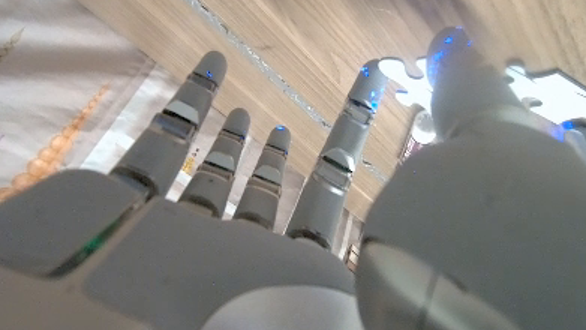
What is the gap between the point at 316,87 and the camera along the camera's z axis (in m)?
0.293

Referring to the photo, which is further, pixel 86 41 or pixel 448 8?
pixel 86 41

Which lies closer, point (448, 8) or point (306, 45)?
point (448, 8)

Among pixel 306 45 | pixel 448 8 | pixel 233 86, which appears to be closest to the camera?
pixel 448 8

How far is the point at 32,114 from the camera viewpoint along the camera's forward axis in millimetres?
421

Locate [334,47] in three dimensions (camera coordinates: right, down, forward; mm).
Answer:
(29, -75, 225)

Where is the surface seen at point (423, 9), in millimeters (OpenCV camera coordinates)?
(64, -70, 159)

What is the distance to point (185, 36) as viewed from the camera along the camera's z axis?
1.141 feet

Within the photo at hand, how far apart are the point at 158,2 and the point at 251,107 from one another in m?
0.172

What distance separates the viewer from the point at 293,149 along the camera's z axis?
1.727 feet

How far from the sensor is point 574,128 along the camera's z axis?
173mm

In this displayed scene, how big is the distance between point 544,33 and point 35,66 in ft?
1.713

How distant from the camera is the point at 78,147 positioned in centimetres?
45.4

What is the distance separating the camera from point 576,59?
0.141 meters

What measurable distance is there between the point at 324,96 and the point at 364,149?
0.090 metres

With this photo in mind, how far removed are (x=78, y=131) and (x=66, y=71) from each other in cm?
7.5

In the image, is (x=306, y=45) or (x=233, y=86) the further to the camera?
(x=233, y=86)

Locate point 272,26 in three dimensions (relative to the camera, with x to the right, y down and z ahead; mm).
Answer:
(-15, -95, 241)

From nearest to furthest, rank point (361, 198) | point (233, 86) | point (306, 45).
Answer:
point (306, 45) < point (233, 86) < point (361, 198)

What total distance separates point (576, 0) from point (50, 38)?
53.1 cm

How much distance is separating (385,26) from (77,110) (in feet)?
1.421

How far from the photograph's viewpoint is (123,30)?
0.442m

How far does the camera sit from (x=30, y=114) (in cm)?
42.0
